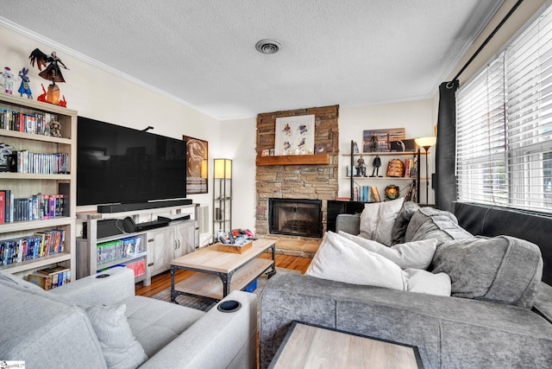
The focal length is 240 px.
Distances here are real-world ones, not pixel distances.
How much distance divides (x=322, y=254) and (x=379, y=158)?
10.5 feet

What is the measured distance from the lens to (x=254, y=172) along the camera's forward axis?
4.64 metres

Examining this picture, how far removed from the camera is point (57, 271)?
208 cm

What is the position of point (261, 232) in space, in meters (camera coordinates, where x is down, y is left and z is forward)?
(0.90, 0.27, 4.54)

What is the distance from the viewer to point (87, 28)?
2.06 metres

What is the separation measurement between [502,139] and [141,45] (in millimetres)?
3159

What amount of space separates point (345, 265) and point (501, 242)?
56 centimetres

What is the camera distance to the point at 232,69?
2.78 metres

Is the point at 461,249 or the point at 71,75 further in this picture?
the point at 71,75

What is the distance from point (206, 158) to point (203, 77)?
68.2 inches

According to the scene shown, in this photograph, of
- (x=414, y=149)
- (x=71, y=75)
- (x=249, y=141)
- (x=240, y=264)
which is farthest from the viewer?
(x=249, y=141)

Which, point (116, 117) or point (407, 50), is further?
point (116, 117)

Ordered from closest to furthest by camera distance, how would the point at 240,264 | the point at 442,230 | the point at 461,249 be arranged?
1. the point at 461,249
2. the point at 442,230
3. the point at 240,264

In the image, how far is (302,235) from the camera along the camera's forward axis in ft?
14.1

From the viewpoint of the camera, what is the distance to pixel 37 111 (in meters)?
2.08

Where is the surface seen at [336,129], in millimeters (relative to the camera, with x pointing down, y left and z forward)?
(-931, -1026, 4047)

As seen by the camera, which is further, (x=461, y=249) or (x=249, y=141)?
(x=249, y=141)

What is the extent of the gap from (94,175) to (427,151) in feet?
13.0

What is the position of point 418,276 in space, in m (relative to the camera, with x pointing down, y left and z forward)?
(0.37, -0.58, 0.97)

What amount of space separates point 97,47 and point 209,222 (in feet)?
9.88

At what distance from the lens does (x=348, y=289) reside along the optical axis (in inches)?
35.4

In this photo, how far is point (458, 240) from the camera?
115 centimetres

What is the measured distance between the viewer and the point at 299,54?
8.02 ft
